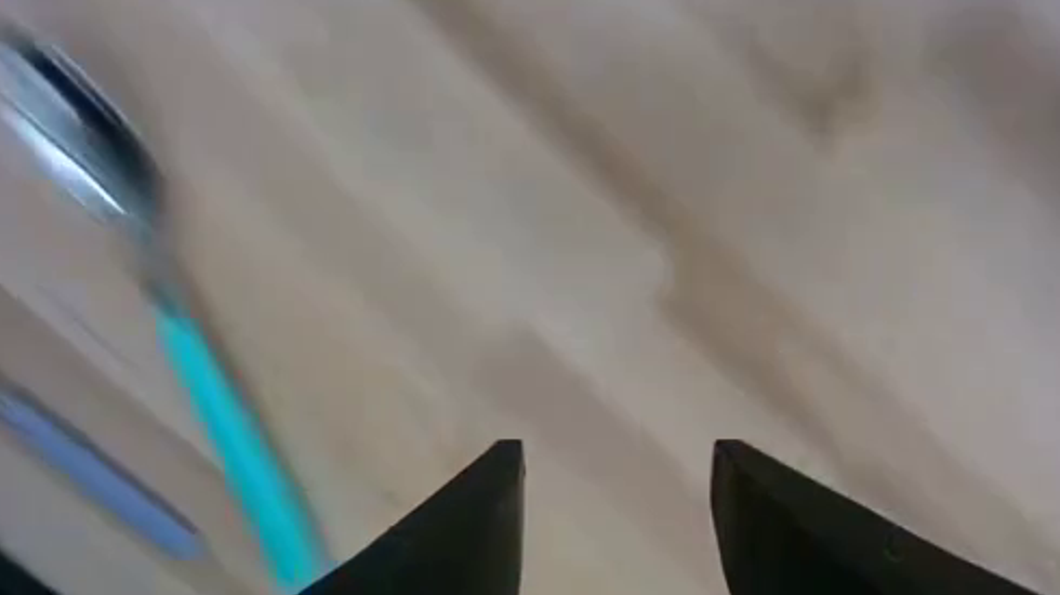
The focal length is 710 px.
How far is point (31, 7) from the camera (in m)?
0.197
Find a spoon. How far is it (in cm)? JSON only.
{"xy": [59, 113], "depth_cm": 20.9}
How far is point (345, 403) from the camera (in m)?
0.229
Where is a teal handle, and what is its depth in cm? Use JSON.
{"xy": [260, 481], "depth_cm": 24.3}
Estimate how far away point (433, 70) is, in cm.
17.5
